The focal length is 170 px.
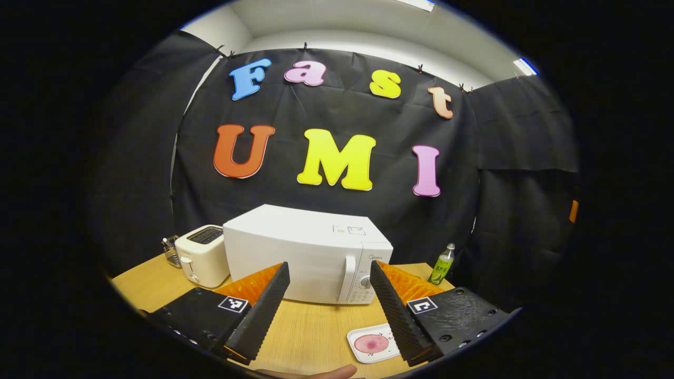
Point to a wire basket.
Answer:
(171, 251)

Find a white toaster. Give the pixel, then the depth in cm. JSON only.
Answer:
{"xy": [203, 255], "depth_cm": 28.7}

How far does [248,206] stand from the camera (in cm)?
67.6

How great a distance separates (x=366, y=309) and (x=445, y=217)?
0.647m

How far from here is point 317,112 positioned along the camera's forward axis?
2.312 feet

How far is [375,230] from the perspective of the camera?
1.489ft

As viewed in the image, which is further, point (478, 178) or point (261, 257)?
point (478, 178)

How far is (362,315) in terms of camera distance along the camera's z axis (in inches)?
12.96

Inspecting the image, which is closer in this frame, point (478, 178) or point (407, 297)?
point (407, 297)

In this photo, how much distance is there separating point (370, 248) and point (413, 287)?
0.803 ft

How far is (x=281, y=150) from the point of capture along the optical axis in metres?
0.693

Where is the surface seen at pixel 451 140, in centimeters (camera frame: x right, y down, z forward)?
(63.0, -31.4, 71.1)

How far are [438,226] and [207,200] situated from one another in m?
1.146

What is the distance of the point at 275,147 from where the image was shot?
2.259ft

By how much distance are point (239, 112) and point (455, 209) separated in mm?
1232

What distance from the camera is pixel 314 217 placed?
0.520m

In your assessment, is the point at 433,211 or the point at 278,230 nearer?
the point at 278,230

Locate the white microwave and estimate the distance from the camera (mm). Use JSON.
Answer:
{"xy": [295, 252], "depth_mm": 322}

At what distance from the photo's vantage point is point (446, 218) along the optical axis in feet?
2.380

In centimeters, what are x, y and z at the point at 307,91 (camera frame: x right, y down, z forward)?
(-13.1, -56.4, 68.5)
